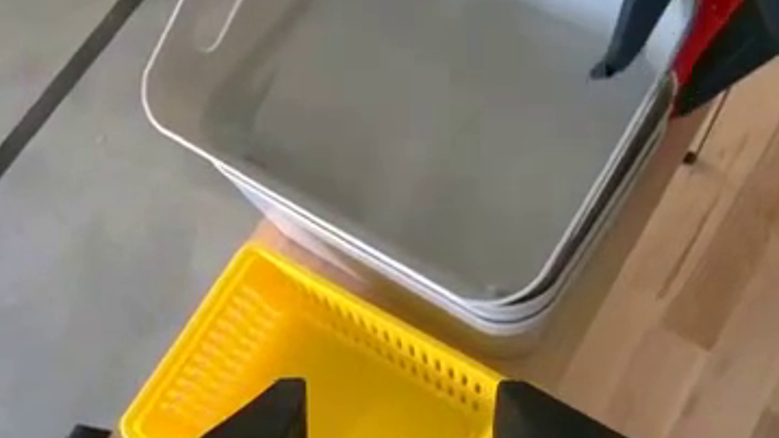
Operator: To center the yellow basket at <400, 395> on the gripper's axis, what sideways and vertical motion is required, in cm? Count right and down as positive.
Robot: 1.6, 12.4
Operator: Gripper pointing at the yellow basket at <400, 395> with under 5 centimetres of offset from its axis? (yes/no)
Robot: no
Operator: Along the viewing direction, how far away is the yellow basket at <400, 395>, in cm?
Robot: 37.4
